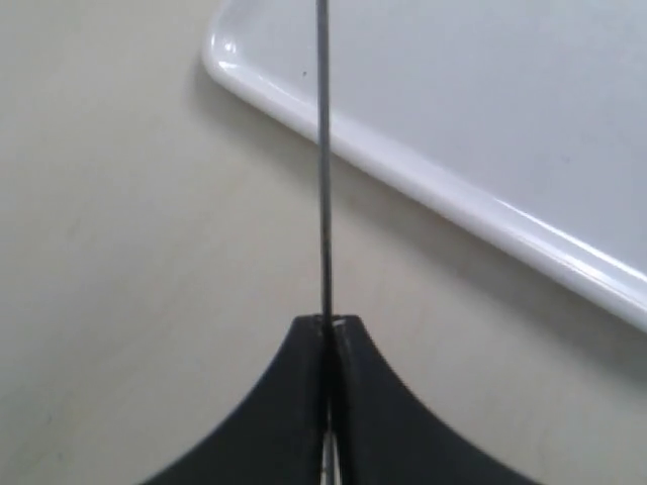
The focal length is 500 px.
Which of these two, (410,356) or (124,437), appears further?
(124,437)

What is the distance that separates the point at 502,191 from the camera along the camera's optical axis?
7.47 inches

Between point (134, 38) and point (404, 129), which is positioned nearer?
point (404, 129)

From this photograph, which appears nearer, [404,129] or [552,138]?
[552,138]

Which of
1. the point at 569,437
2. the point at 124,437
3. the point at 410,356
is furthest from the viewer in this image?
the point at 124,437

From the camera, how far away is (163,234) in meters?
0.233

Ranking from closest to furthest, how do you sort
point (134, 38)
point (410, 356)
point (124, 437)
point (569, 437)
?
point (569, 437)
point (410, 356)
point (124, 437)
point (134, 38)

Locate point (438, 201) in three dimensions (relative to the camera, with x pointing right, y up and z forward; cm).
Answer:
(4.5, 0.7, 19.2)

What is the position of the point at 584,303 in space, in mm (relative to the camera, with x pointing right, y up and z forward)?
(89, -28, 170)

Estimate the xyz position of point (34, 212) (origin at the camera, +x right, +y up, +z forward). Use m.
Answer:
(-0.150, 0.004, 0.264)

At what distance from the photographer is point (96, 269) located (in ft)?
0.786

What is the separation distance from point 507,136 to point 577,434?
10.7 centimetres

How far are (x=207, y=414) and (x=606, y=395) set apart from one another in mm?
143

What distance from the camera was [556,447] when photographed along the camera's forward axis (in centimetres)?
16.0

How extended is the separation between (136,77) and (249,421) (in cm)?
24.0

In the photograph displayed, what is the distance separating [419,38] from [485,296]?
116 mm

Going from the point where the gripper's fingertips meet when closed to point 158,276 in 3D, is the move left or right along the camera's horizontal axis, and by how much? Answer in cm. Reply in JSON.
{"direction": "left", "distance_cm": 7.6}

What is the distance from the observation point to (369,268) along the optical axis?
0.197m

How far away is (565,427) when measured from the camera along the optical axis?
16.1 cm

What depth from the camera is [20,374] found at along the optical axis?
0.236m

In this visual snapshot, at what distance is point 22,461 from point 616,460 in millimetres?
235

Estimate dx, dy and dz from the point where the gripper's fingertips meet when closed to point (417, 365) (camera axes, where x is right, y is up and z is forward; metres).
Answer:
(0.033, -0.021, 0.061)

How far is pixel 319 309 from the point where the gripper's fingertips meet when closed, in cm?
7.9

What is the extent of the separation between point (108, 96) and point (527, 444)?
0.254m

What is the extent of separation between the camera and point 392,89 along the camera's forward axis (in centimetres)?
21.7

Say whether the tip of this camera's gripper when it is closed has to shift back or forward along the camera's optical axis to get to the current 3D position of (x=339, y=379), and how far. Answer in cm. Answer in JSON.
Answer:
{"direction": "back", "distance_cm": 2.8}

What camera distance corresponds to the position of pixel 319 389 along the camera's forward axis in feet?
0.297
